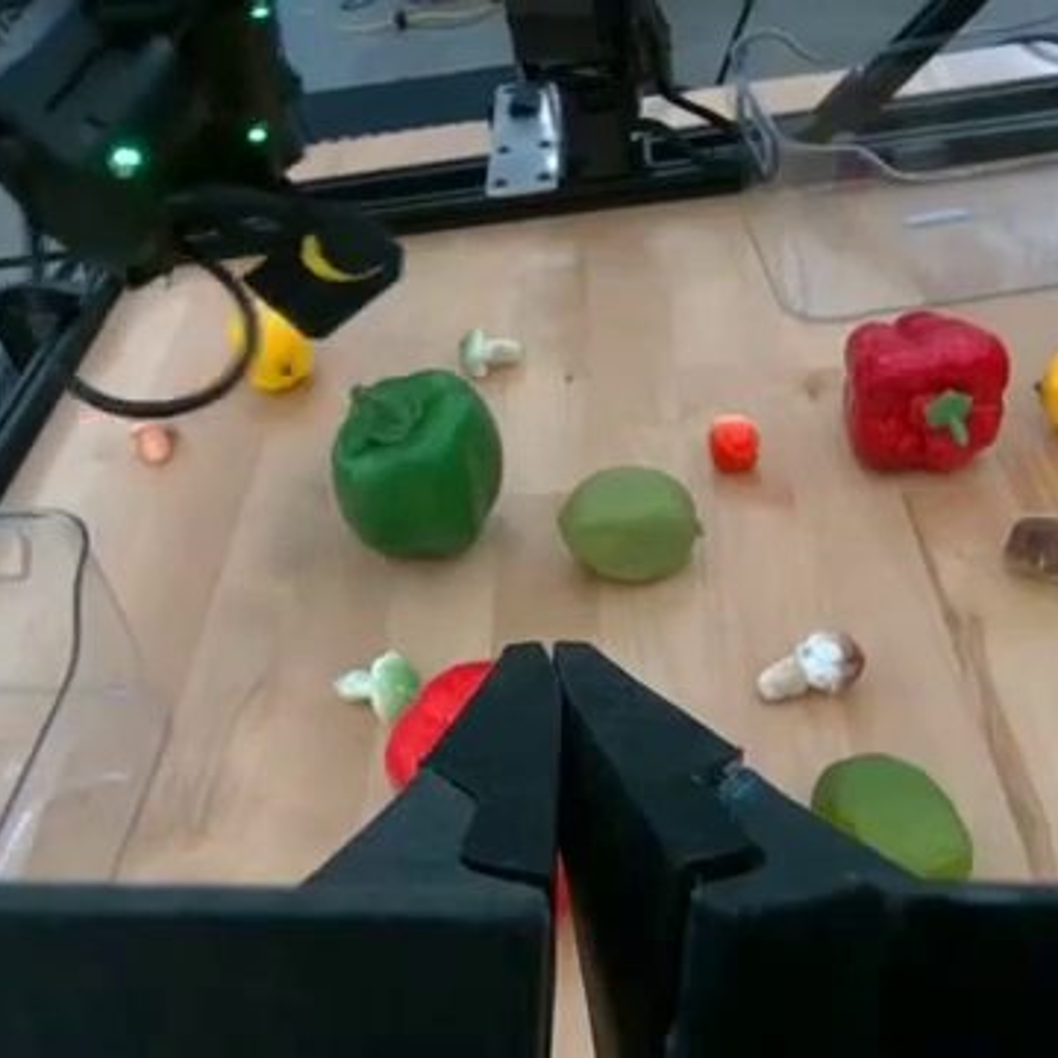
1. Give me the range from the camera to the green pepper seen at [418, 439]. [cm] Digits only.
41.6
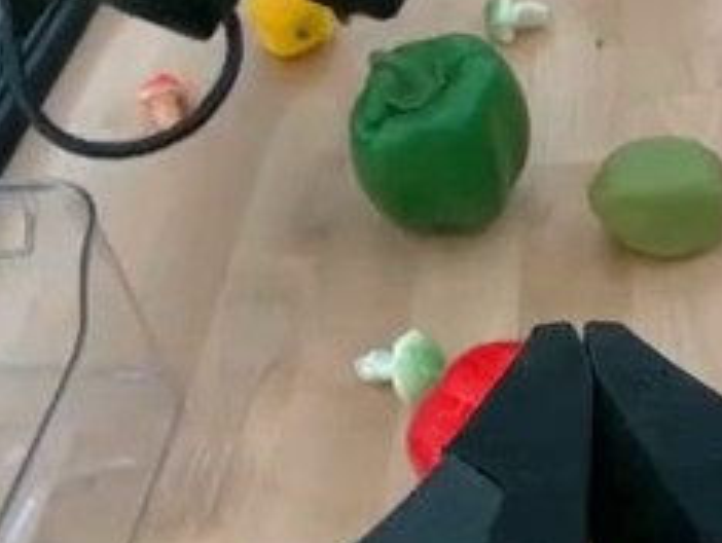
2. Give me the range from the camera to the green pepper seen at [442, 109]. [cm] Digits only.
41.5
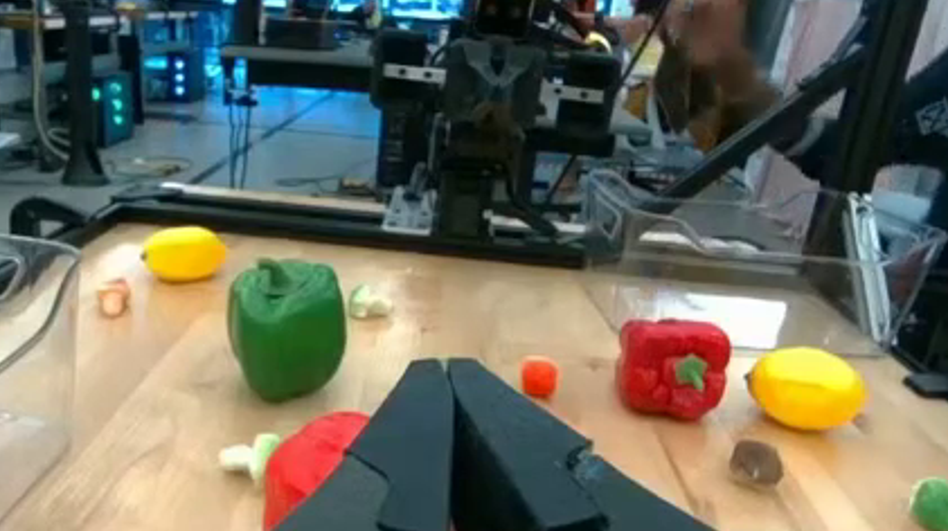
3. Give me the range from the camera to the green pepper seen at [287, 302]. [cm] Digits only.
43.9
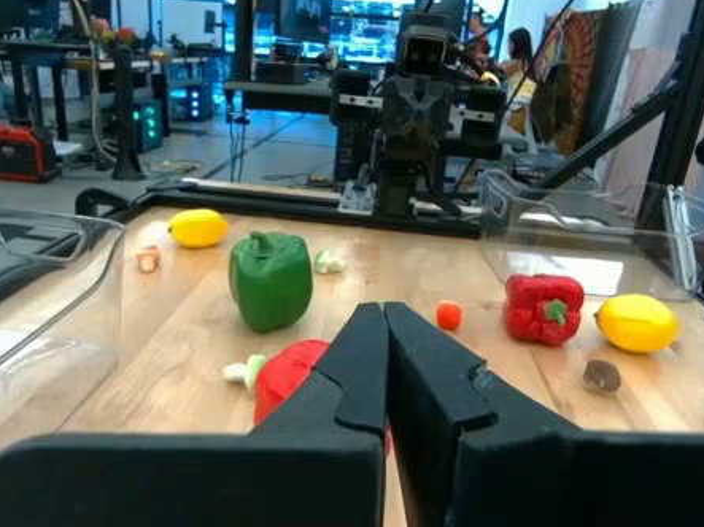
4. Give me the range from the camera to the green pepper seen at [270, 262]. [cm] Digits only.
43.9
